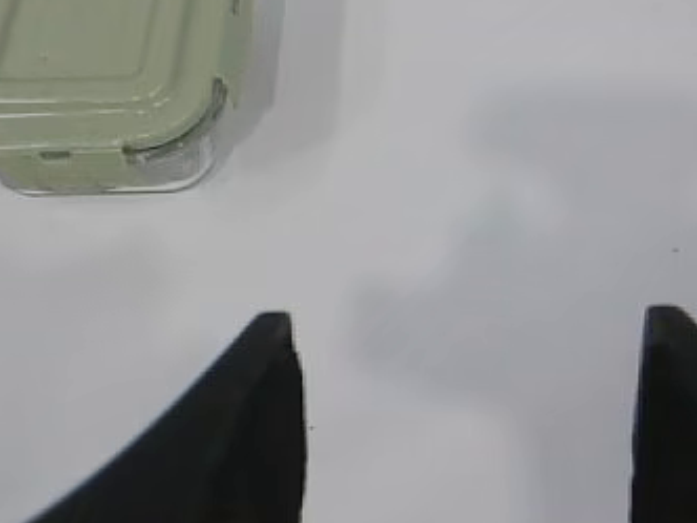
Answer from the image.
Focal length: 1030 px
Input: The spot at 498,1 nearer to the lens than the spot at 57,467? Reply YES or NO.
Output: NO
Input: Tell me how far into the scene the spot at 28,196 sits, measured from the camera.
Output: In this image, the depth of the spot at 28,196 is roughly 418 millimeters.
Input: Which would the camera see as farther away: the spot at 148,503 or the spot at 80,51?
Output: Between the spot at 148,503 and the spot at 80,51, the one lying at greater depth is the spot at 80,51.
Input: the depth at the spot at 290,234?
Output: The distance from the camera to the spot at 290,234 is 395 millimeters.
